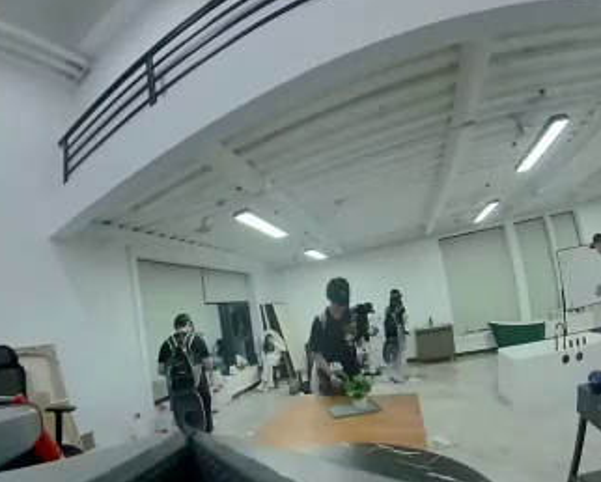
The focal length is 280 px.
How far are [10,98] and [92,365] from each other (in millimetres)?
3461

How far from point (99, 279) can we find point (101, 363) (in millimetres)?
1043

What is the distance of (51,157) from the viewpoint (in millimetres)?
2538

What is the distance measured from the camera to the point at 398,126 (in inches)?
104.09

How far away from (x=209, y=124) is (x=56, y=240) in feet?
7.604

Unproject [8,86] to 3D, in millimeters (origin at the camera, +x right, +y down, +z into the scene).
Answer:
(-3225, -2140, 2121)

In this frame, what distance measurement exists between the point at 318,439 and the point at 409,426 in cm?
53.3

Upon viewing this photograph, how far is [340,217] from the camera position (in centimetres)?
467.2

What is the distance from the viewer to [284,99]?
5.430 ft

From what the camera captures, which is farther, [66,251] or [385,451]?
[66,251]

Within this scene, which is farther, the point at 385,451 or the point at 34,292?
the point at 34,292

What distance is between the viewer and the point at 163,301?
12.379 ft

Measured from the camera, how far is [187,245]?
4425mm

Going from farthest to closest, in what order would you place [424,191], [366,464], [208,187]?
[424,191]
[208,187]
[366,464]

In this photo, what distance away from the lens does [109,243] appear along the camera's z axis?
3.070 meters

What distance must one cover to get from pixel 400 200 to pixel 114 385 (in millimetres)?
4646

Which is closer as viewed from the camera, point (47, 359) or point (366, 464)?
point (366, 464)

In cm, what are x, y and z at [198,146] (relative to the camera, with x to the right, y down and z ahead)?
(-65.0, -66.3, 184.8)

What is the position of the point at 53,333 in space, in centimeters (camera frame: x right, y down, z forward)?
(-247.4, 89.7, 205.0)

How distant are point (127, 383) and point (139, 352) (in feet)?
1.496

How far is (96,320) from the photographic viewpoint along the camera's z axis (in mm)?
2590

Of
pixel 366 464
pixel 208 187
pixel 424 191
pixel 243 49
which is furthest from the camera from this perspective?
pixel 424 191

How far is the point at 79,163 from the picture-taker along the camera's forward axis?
7.989 feet
